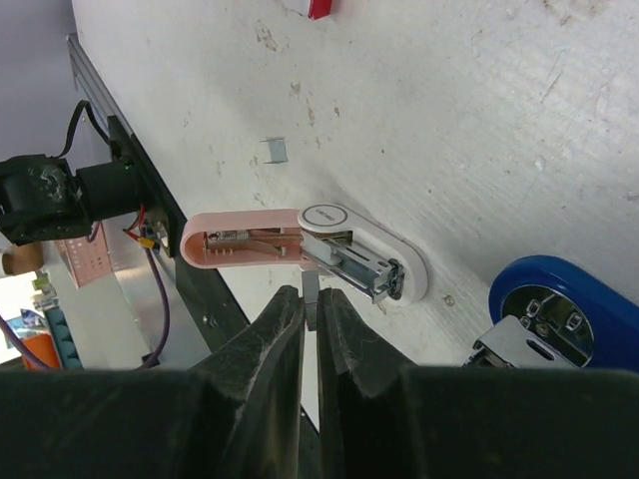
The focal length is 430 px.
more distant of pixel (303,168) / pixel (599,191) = pixel (303,168)
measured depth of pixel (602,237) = 4.6in
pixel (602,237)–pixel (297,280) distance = 7.2in
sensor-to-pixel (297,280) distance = 10.8in
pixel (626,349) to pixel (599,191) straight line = 1.7in
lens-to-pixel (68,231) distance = 17.8in
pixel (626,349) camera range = 4.5in
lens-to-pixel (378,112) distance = 6.8in
